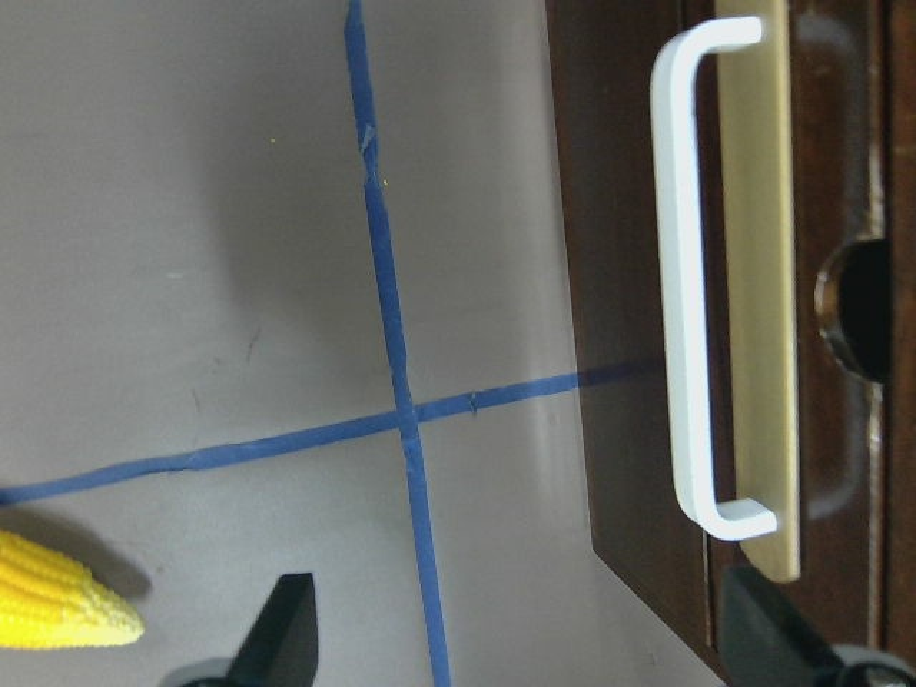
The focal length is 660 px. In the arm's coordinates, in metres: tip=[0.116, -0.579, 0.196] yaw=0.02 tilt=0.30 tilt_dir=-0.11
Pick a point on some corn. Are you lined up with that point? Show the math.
Corn: at (55, 607)
Where the gripper would land: (376, 402)
Error right in the picture: about -0.148 m
Error up in the picture: about -0.069 m
Picture right, in the arm's axes = (cos(yaw), sin(yaw)) = (cos(0.02), sin(0.02)) = (1.000, 0.020)
Picture up, in the arm's axes = (-sin(yaw), cos(yaw)) = (-0.020, 1.000)
Move = error right * picture right + error up * picture up = -0.148 * (1.000, 0.020) + (-0.069) * (-0.020, 1.000) = (-0.147, -0.072) m
New position = tip + move = (0.116, -0.579) + (-0.147, -0.072) = (-0.031, -0.651) m
Length of the move = sqrt((-0.147)^2 + (-0.072)^2) = 0.164 m
Lined up (within 0.02 m)? 0.164 >= 0.02, so no
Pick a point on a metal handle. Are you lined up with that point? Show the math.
Metal handle: at (739, 518)
Where the gripper would land: (376, 402)
Error right in the picture: about 0.099 m
Error up in the picture: about -0.014 m
Picture right, in the arm's axes = (cos(yaw), sin(yaw)) = (cos(0.02), sin(0.02)) = (1.000, 0.020)
Picture up, in the arm's axes = (-sin(yaw), cos(yaw)) = (-0.020, 1.000)
Move = error right * picture right + error up * picture up = 0.099 * (1.000, 0.020) + (-0.014) * (-0.020, 1.000) = (0.099, -0.012) m
New position = tip + move = (0.116, -0.579) + (0.099, -0.012) = (0.215, -0.591) m
Length of the move = sqrt(0.099^2 + (-0.012)^2) = 0.100 m
Lined up (within 0.02 m)? 0.100 >= 0.02, so no
